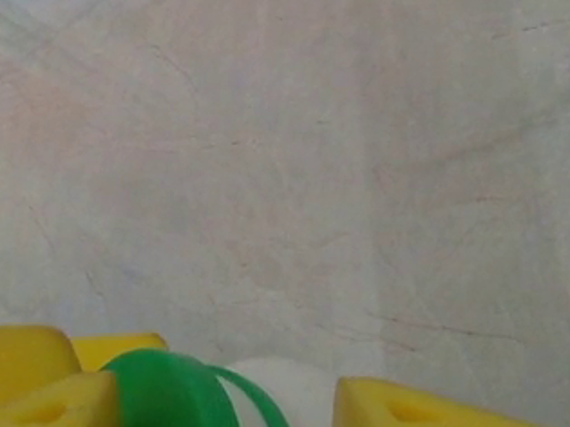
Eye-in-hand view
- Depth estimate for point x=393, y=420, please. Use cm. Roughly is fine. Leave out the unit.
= 8
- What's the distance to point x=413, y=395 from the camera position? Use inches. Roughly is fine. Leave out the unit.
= 3
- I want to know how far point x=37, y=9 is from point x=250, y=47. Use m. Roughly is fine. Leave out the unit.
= 0.28
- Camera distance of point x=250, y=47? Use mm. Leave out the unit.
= 303
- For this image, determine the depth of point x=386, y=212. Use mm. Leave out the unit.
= 222
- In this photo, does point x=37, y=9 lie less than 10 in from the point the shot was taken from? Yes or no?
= No
